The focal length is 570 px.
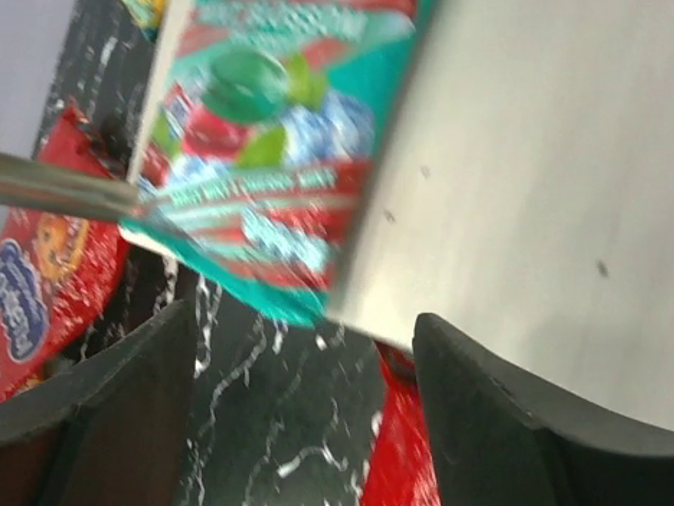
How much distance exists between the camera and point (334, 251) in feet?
0.667

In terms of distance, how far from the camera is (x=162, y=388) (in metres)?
0.114

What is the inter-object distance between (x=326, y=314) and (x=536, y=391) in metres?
0.132

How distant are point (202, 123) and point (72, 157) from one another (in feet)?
0.838

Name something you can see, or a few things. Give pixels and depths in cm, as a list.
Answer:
- bag [271,114]: 21.7 cm

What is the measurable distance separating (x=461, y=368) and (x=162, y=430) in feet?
0.202

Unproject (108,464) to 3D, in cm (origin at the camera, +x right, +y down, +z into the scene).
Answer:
(-3.5, 3.3, 8.5)

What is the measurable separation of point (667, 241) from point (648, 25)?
6.0cm

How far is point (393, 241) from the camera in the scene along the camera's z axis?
0.203 meters

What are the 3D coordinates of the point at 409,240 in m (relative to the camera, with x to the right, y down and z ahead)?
(0.025, -0.005, 0.199)

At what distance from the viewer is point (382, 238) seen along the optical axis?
20.6 centimetres

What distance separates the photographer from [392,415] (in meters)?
0.224

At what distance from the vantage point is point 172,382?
0.401 feet

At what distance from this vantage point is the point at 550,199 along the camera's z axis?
0.555 ft

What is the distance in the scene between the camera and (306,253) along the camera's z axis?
0.669ft

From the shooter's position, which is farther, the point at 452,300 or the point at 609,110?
the point at 452,300

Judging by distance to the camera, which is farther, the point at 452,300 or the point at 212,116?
the point at 212,116

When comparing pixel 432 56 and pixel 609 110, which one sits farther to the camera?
pixel 432 56
